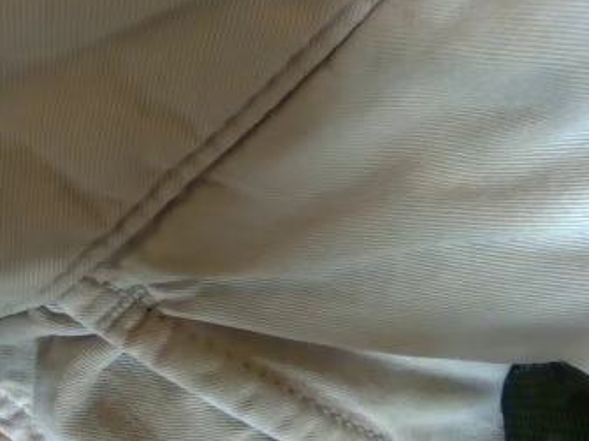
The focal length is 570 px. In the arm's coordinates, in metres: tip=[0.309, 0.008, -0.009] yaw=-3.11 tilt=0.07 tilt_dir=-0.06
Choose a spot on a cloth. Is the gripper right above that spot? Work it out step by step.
Cloth: pixel (315, 130)
Spot straight below the gripper: (247, 370)
Error right in the picture: about 0.008 m
Error up in the picture: about 0.043 m
Picture right, in the arm's axes = (cos(yaw), sin(yaw)) = (cos(-3.11), sin(-3.11)) = (-1.000, -0.032)
Picture up, in the arm's axes = (-sin(yaw), cos(yaw)) = (0.032, -1.000)
Move = error right * picture right + error up * picture up = 0.008 * (-1.000, -0.032) + 0.043 * (0.032, -1.000) = (-0.007, -0.043) m
New position = tip + move = (0.309, 0.008) + (-0.007, -0.043) = (0.302, -0.035) m
Length of the move = sqrt((-0.007)^2 + (-0.043)^2) = 0.044 m
Lined up (within 0.02 m)? 0.044 >= 0.02, so no
